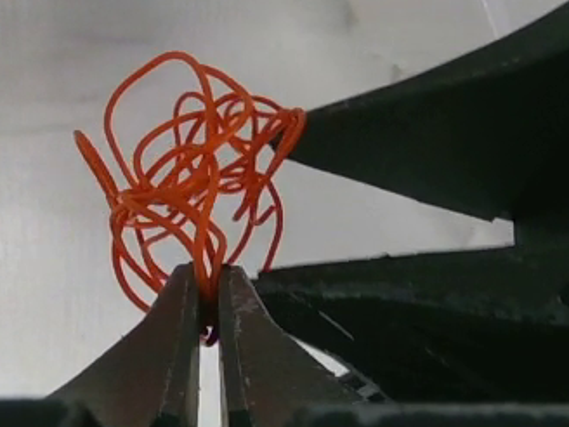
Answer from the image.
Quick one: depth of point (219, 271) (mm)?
Approximately 140 mm.
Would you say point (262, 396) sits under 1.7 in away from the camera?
No.
